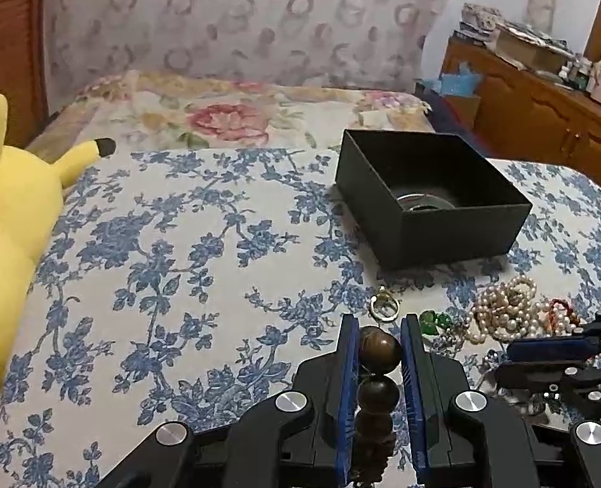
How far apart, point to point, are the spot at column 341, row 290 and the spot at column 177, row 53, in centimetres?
My estimate is 203cm.
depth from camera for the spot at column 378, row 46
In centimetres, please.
Looks like 202cm.
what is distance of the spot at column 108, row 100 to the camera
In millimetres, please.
Approximately 1100mm.
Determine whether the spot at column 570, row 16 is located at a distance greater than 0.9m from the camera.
Yes
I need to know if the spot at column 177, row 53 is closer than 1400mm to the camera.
No
